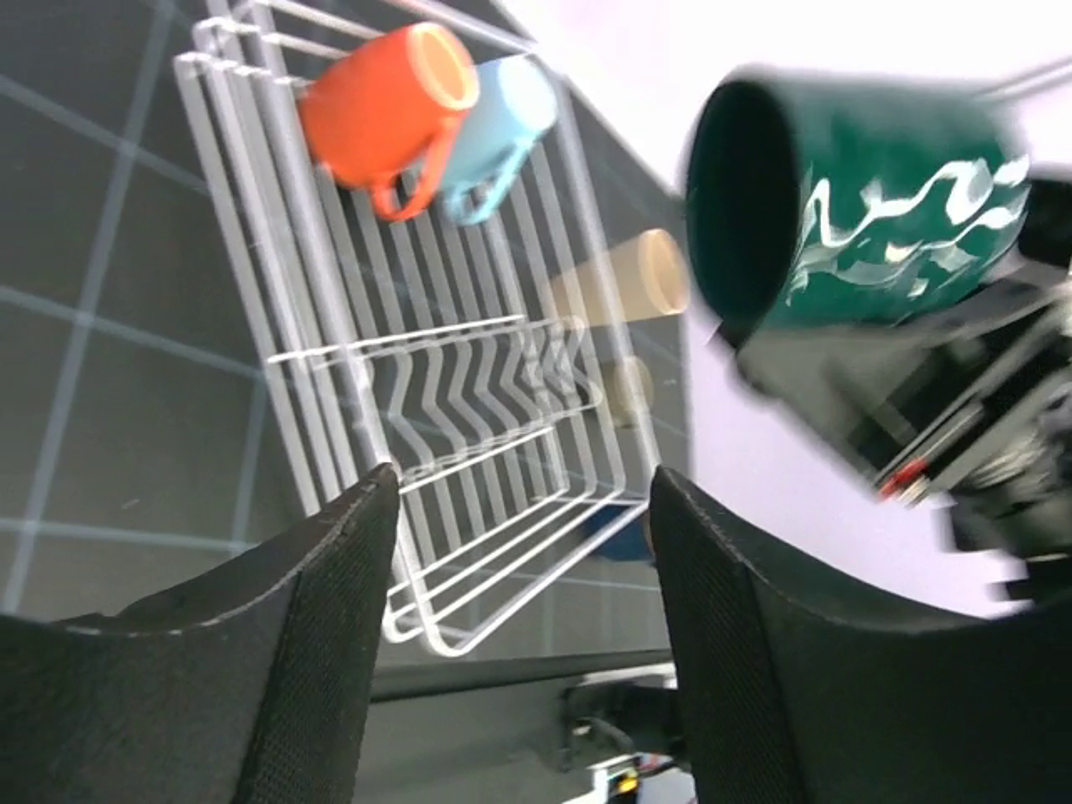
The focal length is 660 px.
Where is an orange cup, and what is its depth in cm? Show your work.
Position in the image: (389, 108)
Edges: (335, 180), (464, 50)
Span in the image = √((464 - 335)² + (180 - 50)²) = 183 px
True span ≈ 12.8 cm
Distance from the camera = focal length × true span / span in the image = 660 × 12.8 / 183 = 46.2 cm
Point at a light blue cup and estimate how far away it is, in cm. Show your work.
Position in the image: (515, 109)
Edges: (474, 224), (527, 60)
Span in the image = √((527 - 474)² + (224 - 60)²) = 172 px
True span ≈ 13.0 cm
Distance from the camera = focal length × true span / span in the image = 660 × 13.0 / 172 = 49.9 cm
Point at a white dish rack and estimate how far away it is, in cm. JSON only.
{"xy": [419, 350], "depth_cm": 54.0}
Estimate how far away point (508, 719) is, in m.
0.544
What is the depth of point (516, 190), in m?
0.702
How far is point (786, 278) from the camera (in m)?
0.207
